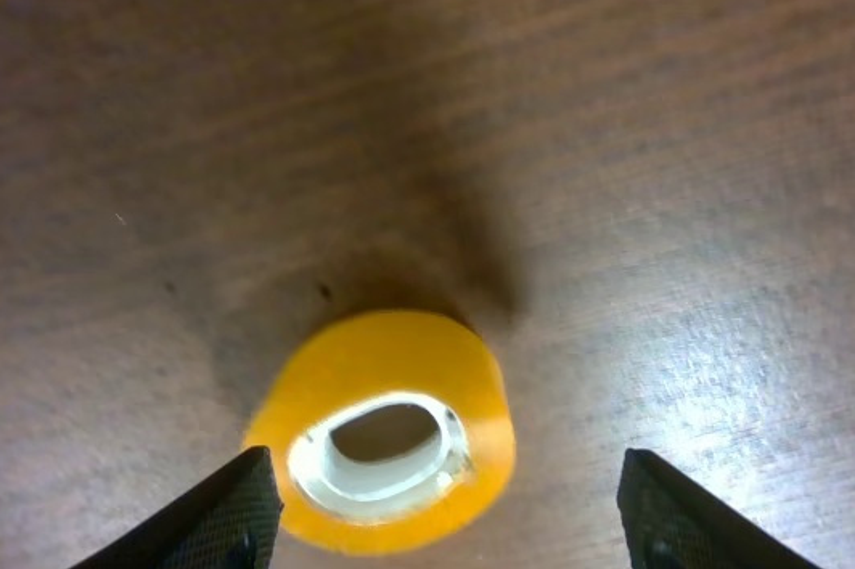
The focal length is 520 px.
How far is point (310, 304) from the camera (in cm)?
11.8
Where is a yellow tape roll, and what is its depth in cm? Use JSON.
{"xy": [389, 357], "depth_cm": 10.5}
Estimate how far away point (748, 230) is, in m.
0.11
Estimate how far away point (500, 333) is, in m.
0.12
